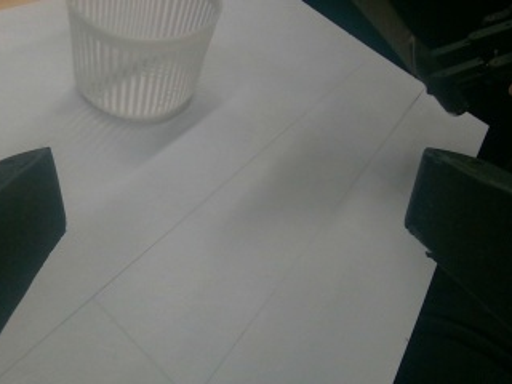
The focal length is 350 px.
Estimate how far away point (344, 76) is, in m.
0.48
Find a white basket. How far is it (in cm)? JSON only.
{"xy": [143, 68], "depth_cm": 27.2}
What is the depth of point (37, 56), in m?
0.34
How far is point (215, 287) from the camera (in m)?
0.26
